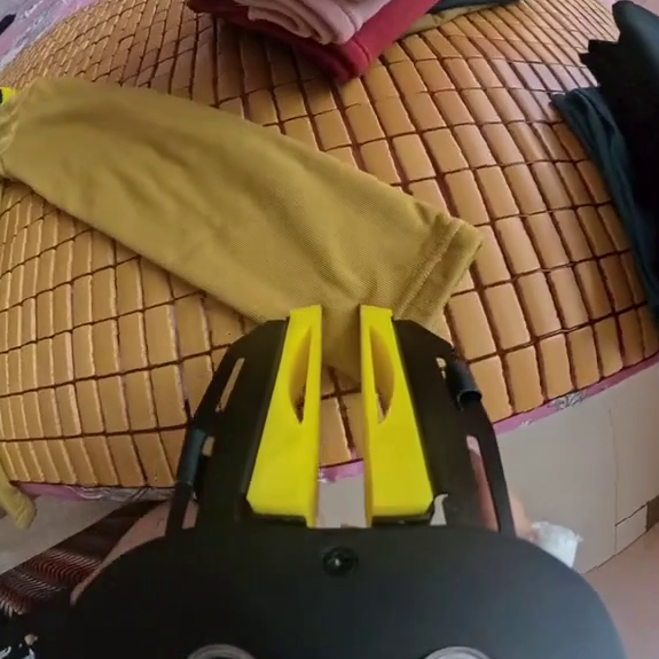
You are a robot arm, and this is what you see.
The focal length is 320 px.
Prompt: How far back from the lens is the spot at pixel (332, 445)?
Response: 18.5 centimeters.

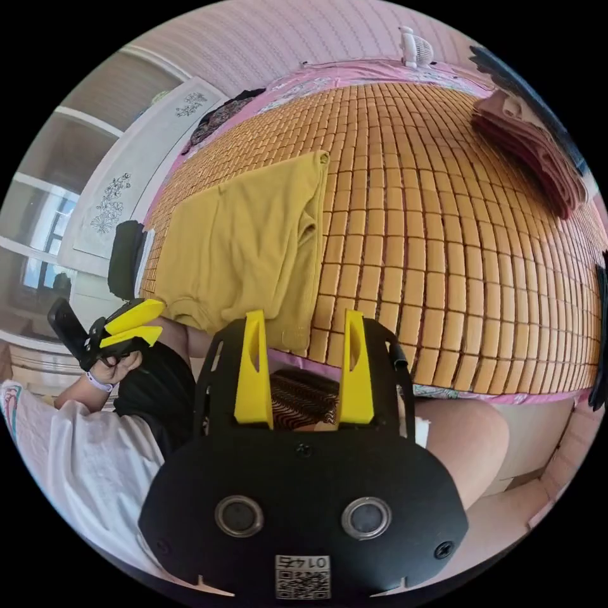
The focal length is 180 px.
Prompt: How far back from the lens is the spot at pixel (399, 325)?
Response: 17.5 centimeters.

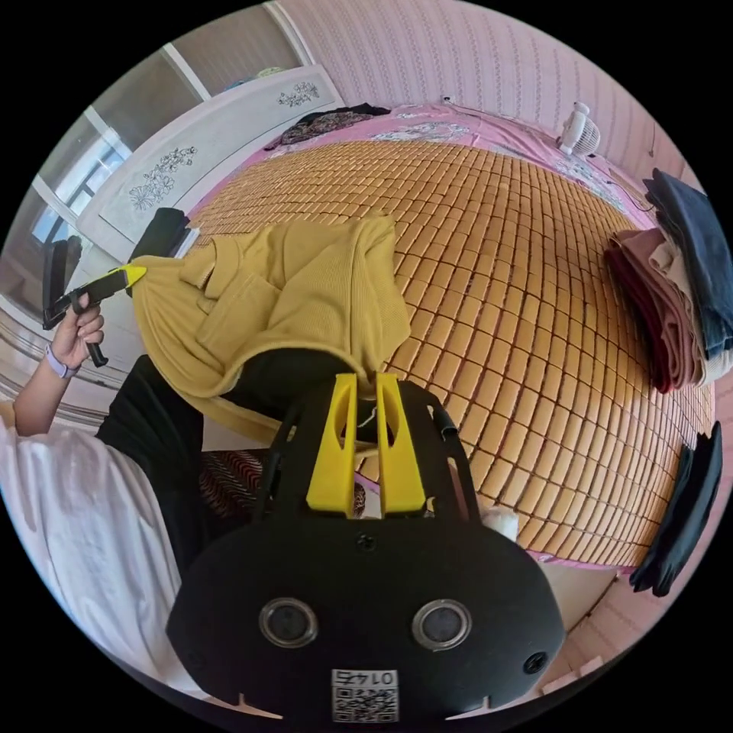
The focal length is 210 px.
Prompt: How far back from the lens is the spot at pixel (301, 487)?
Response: 6.2 centimeters.

